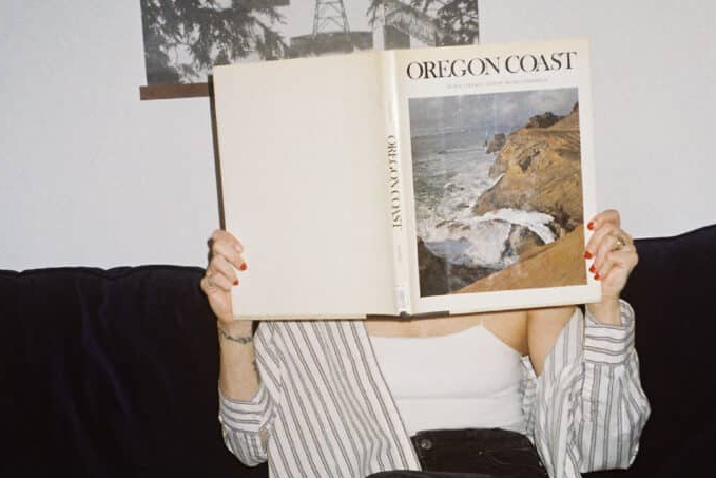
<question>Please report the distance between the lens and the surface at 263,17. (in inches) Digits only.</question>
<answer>89.8</answer>
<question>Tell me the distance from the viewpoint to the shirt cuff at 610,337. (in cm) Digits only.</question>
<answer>180.9</answer>
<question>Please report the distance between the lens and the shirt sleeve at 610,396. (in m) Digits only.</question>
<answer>1.849</answer>
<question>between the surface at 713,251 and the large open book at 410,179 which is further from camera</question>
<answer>surface at 713,251</answer>
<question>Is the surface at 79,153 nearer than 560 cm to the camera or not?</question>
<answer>yes</answer>
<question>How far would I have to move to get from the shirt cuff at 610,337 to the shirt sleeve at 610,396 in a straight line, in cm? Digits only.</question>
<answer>9.7</answer>
